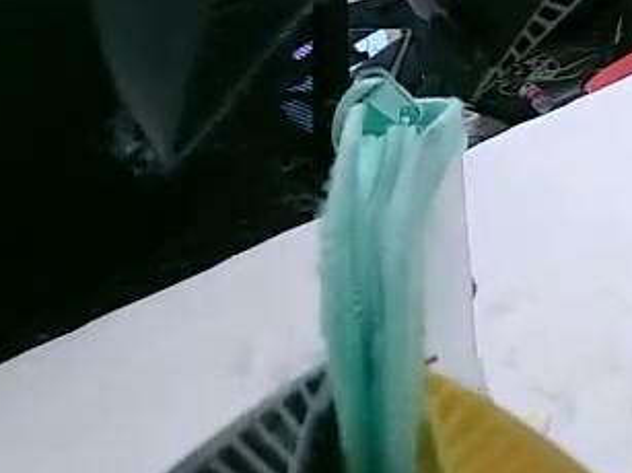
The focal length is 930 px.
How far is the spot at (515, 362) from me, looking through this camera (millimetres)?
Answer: 411
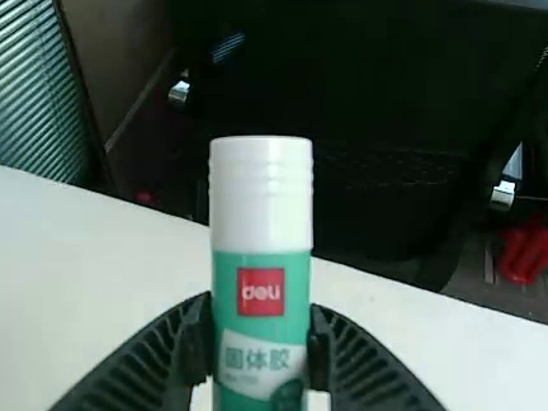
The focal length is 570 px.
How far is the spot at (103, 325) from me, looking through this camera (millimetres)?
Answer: 461
